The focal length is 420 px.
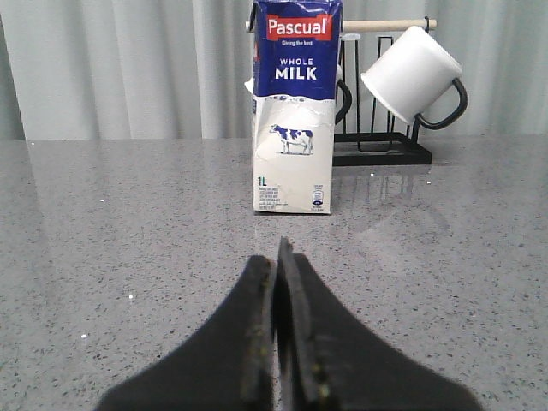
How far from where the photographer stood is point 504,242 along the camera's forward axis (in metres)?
0.356

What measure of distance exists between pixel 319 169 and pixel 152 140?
15.77 inches

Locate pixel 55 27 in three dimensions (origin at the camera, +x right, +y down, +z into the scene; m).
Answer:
(-0.332, -0.243, 0.645)

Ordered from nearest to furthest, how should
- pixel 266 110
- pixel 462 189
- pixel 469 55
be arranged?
pixel 266 110 → pixel 462 189 → pixel 469 55

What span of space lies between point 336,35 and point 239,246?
0.191 m

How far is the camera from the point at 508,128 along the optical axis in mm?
746

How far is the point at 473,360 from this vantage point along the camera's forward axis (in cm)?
22.8

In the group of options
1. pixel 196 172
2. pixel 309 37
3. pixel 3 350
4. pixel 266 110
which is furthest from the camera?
pixel 196 172

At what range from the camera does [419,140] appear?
691mm

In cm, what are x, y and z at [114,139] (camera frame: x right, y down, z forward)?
(-27.2, -8.3, 71.9)

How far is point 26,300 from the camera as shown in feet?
0.924

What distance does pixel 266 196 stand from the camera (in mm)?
399

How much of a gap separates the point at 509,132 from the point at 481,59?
142 mm

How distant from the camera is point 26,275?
31.2 centimetres

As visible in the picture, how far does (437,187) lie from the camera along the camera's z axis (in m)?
0.481

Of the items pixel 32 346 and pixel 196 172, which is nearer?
pixel 32 346

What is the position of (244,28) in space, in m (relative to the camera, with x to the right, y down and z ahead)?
(-0.049, -0.257, 0.684)

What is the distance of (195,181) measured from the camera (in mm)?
509

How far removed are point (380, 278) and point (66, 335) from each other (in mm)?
206

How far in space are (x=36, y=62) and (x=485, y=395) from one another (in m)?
0.719

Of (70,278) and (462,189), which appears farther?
(462,189)

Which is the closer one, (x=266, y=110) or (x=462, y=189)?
(x=266, y=110)

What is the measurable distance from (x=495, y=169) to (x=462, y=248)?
0.813ft
